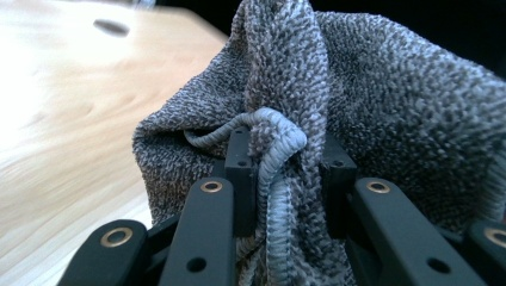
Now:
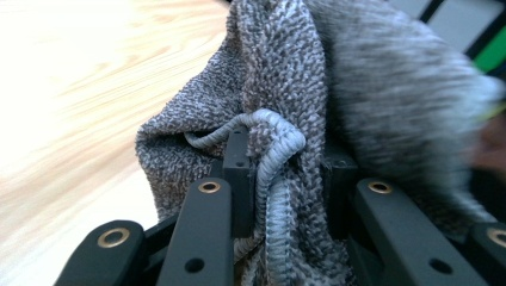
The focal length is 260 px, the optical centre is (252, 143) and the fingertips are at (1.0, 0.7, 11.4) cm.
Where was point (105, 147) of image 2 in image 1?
[107, 161]
